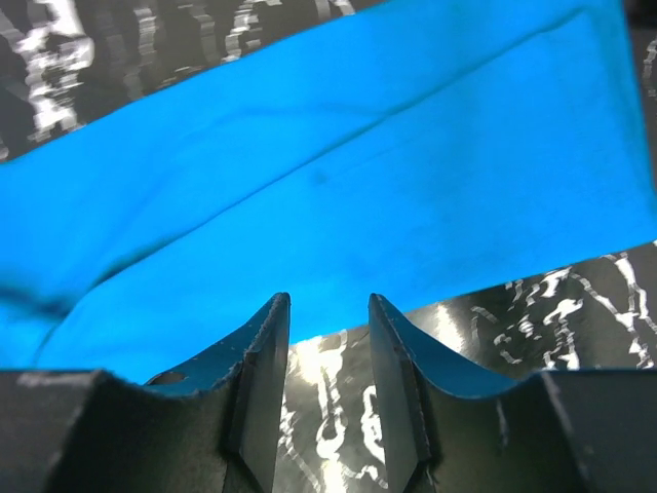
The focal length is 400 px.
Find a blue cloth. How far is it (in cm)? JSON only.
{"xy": [421, 153], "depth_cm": 24.1}
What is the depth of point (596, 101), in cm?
21.5
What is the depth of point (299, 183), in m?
0.261
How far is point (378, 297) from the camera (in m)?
0.145
